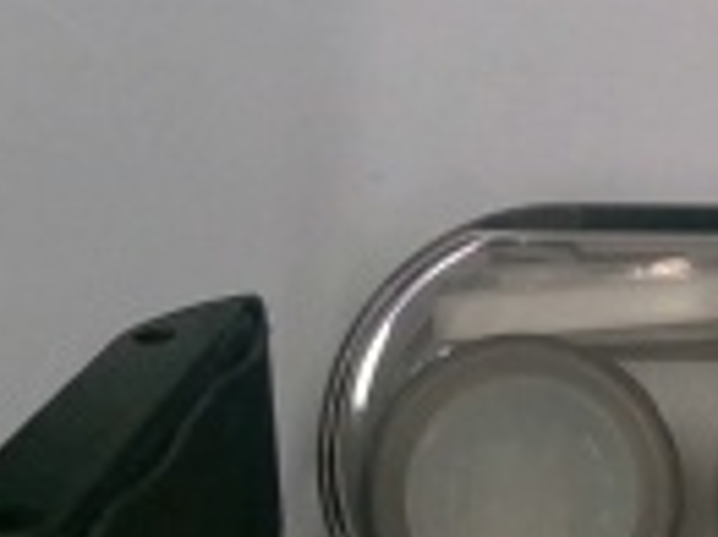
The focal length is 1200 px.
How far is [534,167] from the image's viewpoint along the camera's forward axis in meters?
0.119

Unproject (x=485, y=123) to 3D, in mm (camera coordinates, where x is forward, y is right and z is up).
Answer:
(121, 13, 15)

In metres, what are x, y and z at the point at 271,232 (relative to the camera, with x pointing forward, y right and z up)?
(0.125, -0.008, 0.004)

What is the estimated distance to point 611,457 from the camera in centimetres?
9.6

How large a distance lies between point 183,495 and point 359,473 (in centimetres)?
2.2

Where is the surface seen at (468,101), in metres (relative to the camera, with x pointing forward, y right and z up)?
(0.122, 0.011, 0.017)

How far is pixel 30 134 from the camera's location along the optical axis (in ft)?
0.435

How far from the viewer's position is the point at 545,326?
10.0cm

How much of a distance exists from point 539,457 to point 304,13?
5.6 cm

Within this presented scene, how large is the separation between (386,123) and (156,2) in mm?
28

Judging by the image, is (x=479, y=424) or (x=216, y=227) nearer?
(x=479, y=424)

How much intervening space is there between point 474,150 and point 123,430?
0.054 meters

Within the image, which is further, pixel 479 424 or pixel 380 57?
pixel 380 57

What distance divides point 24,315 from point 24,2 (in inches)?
1.33

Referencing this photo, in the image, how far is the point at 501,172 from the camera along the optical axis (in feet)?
0.394

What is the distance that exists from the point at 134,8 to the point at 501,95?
40mm

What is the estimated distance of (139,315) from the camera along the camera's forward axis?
12.6 centimetres

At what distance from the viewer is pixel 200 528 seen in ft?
0.275

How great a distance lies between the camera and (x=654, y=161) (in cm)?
11.7

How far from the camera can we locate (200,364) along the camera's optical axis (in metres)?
0.086
